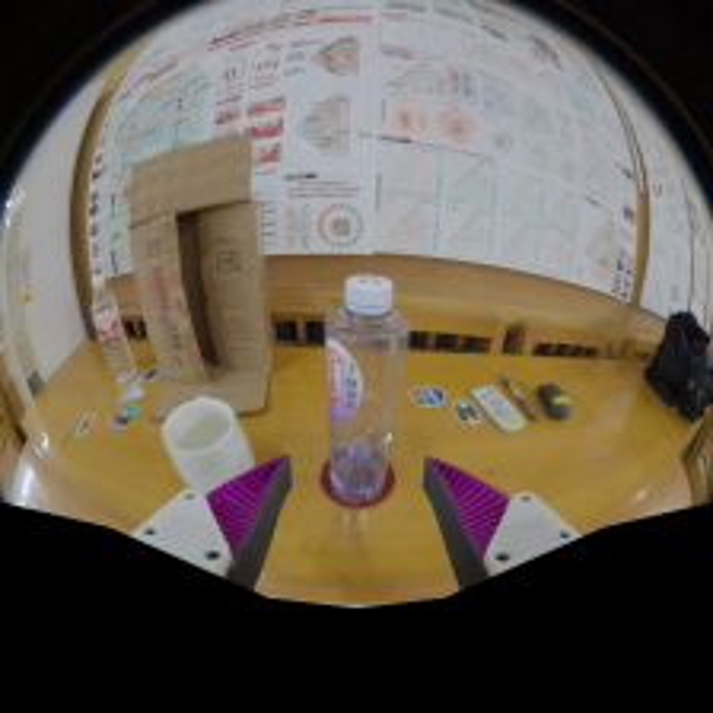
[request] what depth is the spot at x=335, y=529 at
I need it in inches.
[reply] Roughly 9.9 inches from the viewpoint.
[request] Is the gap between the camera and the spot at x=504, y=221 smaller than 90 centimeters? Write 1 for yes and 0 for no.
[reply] 1
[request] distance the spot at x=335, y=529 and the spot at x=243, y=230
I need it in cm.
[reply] That's roughly 40.8 centimeters.
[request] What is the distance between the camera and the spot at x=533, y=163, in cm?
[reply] The spot at x=533, y=163 sits about 39.2 centimeters away.
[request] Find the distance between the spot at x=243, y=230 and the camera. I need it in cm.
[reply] Close to 35.6 centimeters.
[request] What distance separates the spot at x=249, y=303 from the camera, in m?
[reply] I'd say 0.419 meters.
